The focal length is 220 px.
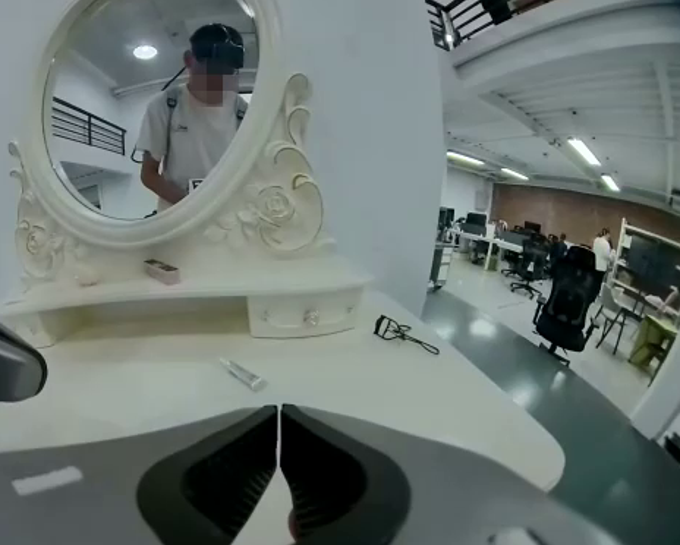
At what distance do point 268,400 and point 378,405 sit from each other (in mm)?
115

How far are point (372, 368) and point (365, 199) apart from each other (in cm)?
32.9

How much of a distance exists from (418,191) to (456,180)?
4777 mm

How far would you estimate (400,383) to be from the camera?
0.24 meters

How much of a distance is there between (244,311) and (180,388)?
0.654ft

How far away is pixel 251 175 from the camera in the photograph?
0.33m

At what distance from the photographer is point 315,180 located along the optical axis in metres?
0.37

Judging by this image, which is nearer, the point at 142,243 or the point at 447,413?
the point at 447,413

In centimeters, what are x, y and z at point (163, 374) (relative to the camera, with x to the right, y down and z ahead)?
(-21.3, 12.5, 19.8)

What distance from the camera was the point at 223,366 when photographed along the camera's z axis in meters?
0.23

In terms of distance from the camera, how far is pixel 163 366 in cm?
20.9

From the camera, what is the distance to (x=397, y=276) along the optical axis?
54.8 centimetres

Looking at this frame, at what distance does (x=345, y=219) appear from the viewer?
0.45 m

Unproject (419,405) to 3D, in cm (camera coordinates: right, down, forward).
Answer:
(9.1, 13.7, 21.3)

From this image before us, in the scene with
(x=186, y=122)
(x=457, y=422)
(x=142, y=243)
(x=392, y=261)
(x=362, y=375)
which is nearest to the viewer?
(x=457, y=422)

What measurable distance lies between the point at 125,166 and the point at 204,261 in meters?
5.77

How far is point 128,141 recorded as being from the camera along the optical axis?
10.652 ft

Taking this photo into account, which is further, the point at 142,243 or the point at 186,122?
the point at 186,122

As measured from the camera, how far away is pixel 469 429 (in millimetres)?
182

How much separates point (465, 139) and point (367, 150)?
4380 mm

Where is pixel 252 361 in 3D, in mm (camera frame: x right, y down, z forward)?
(-109, 114, 253)

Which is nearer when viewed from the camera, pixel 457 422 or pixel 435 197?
pixel 457 422

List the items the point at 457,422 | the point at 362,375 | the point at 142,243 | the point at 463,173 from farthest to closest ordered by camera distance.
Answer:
1. the point at 463,173
2. the point at 142,243
3. the point at 362,375
4. the point at 457,422
